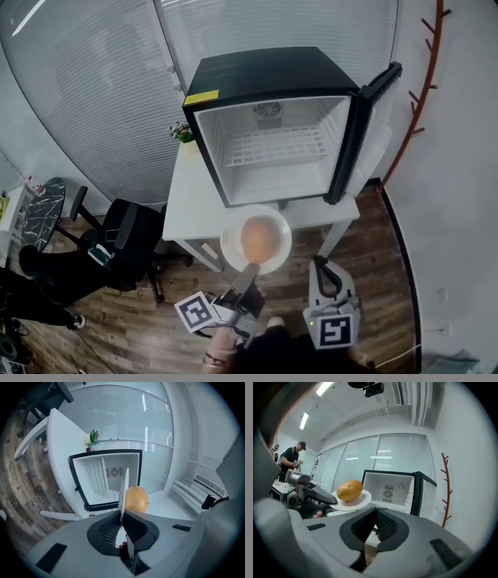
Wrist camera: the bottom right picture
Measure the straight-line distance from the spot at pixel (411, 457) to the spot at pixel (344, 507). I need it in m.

~1.116m

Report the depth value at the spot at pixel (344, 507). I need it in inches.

~5.3in

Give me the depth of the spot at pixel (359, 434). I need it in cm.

~141.4cm

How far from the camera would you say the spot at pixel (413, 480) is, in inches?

~13.7in

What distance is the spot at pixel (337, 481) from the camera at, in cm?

~131.6cm

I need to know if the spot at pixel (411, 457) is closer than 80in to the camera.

yes

